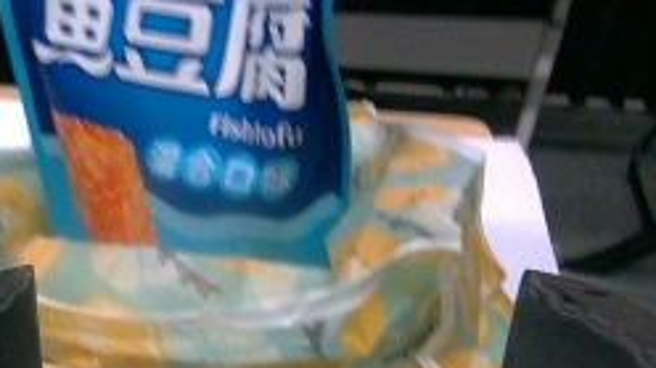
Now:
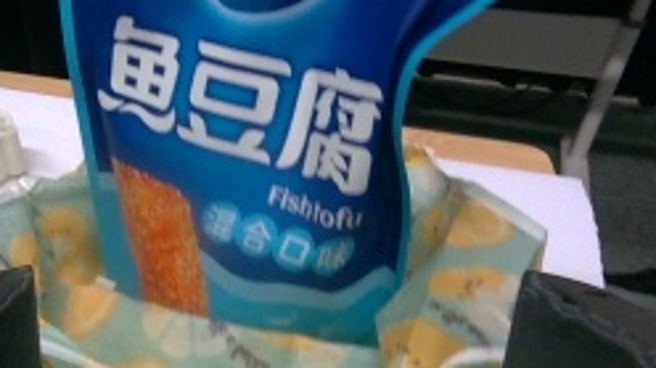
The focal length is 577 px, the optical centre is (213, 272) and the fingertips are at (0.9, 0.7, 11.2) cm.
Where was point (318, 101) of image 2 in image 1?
[250, 22]
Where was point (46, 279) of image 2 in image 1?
out of view
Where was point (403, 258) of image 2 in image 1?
[347, 178]
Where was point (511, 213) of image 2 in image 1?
[450, 140]
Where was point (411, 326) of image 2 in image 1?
[358, 235]
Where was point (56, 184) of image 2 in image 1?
[0, 153]
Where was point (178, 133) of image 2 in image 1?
[116, 73]
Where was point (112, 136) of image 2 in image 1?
[52, 92]
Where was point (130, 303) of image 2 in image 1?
[77, 246]
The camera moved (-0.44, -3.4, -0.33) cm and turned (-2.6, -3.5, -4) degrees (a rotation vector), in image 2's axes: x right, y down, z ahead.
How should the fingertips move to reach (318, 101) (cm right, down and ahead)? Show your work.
Same point in image 1: (250, 22)
Lens distortion: small
Corrected for the turn = (250, 22) rotated by (2.6, 3.5, 4) degrees = (306, -7)
Parallax in y = -7 - 101 = -108 px
Pixels from centre = -7 - 272 = -279 px
Depth = (focal length × move down - pixels from centre × move ahead) / parallax = (577 × (-3.4) - (-279) × (-0.33)) / (-108) = (-1961.8 - 92.07) / (-108) = -2053.87 / (-108) = 19.0 cm
Right of the camera = (x - centre x) × depth / focal length = (318 - 213) × 19.0 / 577 = 3.5 cm
Down from the camera = (y - centre y) × depth / focal length = (101 - 272) × 19.0 / 577 = -5.6 cm
From the fingertips = (right, down, depth) - fingertips = (3.5, -5.6, 19.0) - (0.9, 0.7, 11.2) = (2.6, -6.3, 7.8) cm
Would the fingertips close on that exact spot? no
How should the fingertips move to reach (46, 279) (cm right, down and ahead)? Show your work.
Same point in image 1: out of view, so can't triangulate
Depth ≈ 27.2 cm
Right of the camera = (x - centre x) × depth / focal length = (46 - 213) × 27.2 / 577 = -7.9 cm
Down from the camera = (y - centre y) × depth / focal length = (279 - 272) × 27.2 / 577 = 0.3 cm
From the fingertips = (right, down, depth) - fingertips = (-7.9, 0.3, 27.2) - (0.9, 0.7, 11.2) = (-8.8, -0.4, 16.0) cm
Would the fingertips close on that exact spot? no
